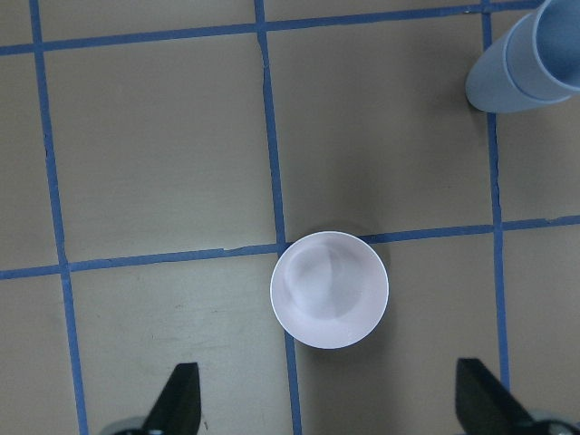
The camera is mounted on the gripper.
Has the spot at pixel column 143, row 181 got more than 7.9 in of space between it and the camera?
yes
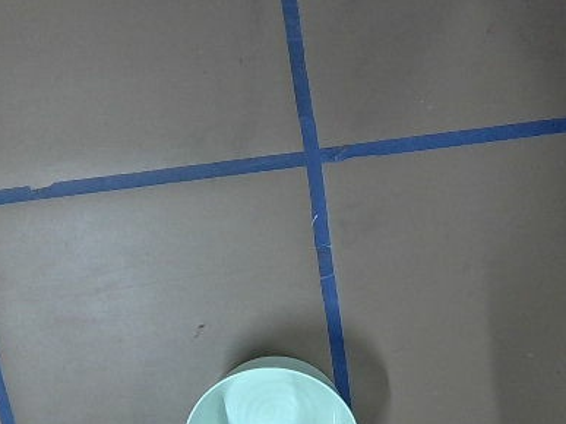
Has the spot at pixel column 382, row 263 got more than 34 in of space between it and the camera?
no
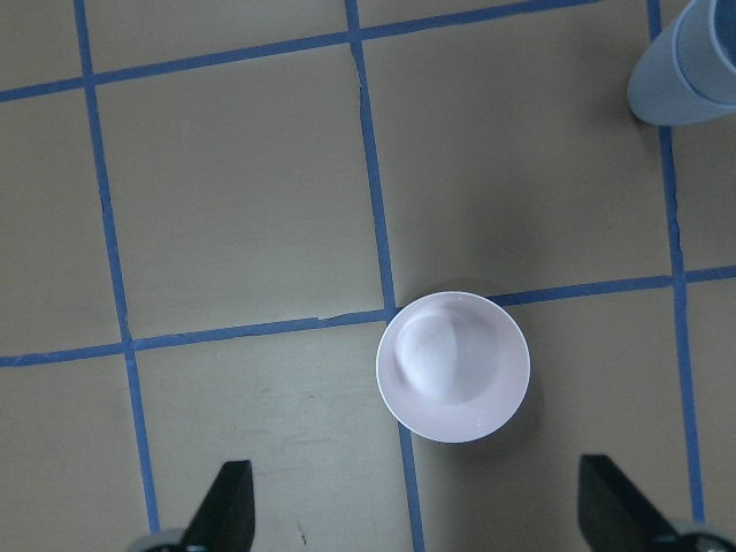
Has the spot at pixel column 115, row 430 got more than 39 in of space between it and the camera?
no
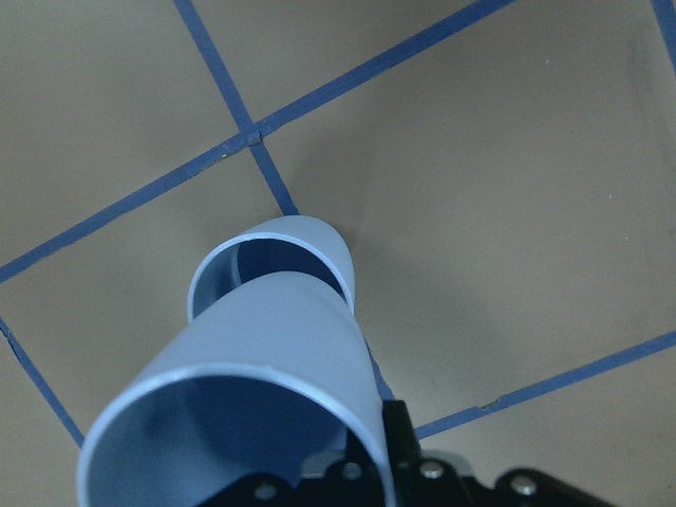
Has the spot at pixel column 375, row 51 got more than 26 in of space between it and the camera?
no
